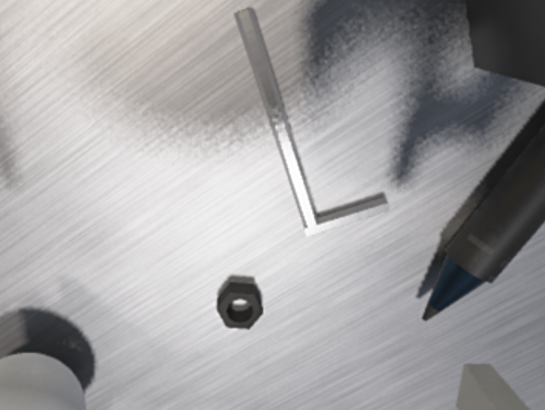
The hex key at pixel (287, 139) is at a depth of 14cm.
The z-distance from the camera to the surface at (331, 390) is 18cm.
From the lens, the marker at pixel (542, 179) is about 14cm away.
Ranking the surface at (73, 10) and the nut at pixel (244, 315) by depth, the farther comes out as the nut at pixel (244, 315).
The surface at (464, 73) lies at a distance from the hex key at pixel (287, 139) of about 5cm.
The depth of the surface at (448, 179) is 16cm.
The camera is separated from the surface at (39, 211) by 15cm.
